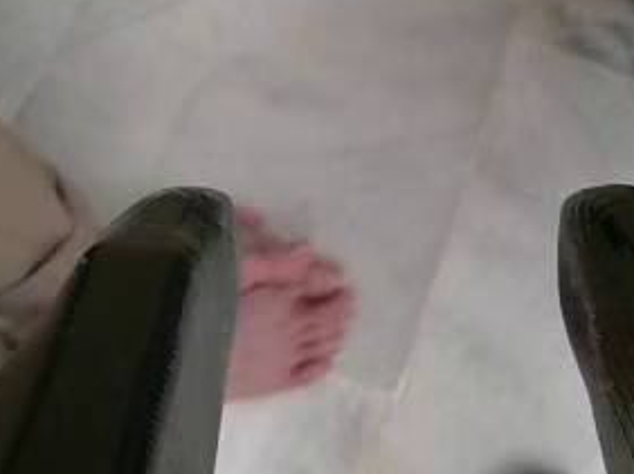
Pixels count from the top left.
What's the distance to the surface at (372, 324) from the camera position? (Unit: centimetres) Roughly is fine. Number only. 69
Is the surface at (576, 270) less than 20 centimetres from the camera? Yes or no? yes
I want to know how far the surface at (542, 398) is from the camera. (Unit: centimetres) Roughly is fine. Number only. 66
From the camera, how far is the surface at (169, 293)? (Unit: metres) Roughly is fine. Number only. 0.07
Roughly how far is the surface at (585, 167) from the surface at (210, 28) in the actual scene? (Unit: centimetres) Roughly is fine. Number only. 31
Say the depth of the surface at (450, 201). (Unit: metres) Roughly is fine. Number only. 0.68
